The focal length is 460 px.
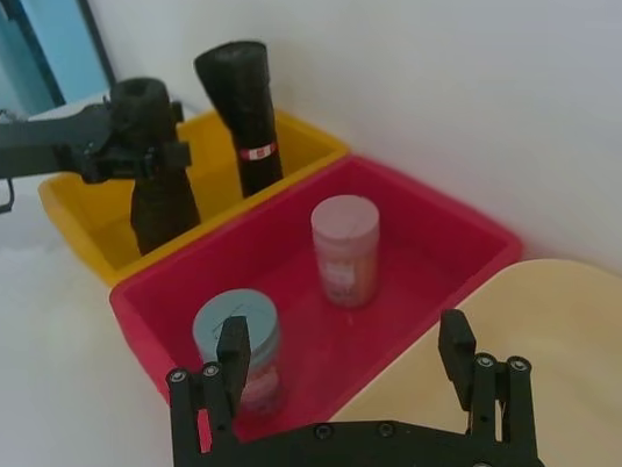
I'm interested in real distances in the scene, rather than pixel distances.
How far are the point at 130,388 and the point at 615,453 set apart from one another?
1.062 ft

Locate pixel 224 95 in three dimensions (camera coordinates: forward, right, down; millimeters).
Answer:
(382, -72, -115)

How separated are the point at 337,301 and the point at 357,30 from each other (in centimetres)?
21.8

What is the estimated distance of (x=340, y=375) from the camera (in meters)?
0.328

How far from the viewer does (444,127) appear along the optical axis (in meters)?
0.344

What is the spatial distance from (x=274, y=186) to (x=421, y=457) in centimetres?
30.5

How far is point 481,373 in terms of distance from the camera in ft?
0.473

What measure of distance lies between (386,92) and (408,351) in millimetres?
217

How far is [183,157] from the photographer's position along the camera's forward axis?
0.332 meters

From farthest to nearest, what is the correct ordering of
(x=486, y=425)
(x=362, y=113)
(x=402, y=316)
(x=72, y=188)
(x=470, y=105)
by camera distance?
(x=72, y=188), (x=362, y=113), (x=402, y=316), (x=470, y=105), (x=486, y=425)

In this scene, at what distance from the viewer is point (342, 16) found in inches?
14.46

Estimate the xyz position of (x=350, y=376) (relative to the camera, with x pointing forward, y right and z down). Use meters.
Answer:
(0.326, 0.028, 0.102)

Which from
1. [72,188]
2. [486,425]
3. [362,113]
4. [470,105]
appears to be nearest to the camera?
[486,425]

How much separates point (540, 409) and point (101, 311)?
0.347 metres

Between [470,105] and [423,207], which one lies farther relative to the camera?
[423,207]

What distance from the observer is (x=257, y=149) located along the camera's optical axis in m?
0.419

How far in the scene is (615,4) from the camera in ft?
0.724

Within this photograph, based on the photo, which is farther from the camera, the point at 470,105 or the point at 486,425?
the point at 470,105

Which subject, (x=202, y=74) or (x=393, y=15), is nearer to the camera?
(x=393, y=15)

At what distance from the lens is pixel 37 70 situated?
1861mm

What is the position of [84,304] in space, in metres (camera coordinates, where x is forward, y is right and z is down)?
(0.403, -0.197, 0.062)

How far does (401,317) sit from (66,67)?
1.757 meters

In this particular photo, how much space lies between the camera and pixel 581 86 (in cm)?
25.3
